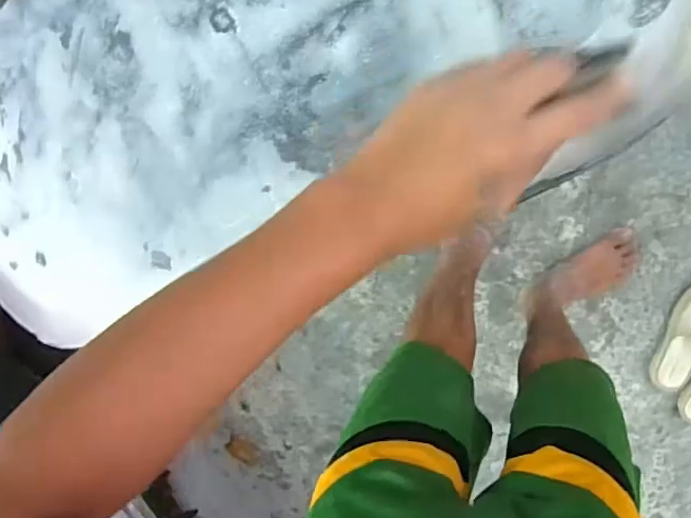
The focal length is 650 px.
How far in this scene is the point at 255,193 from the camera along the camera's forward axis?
0.476 metres

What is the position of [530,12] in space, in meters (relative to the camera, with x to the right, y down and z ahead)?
(0.106, -0.155, 0.367)

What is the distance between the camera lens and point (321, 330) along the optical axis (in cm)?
144.7

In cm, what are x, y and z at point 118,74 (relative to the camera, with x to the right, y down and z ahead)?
(-18.9, -15.1, 48.8)

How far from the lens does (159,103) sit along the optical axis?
48.3cm

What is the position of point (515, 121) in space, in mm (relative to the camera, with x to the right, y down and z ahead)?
(80, -68, 302)

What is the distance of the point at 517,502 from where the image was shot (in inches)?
22.08

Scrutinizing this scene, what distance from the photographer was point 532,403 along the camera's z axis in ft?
2.513

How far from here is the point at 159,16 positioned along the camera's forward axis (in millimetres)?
456

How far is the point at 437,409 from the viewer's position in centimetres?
71.9

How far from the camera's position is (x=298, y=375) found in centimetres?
149.8

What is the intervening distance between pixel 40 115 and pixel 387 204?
0.388 metres

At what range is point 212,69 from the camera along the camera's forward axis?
457mm
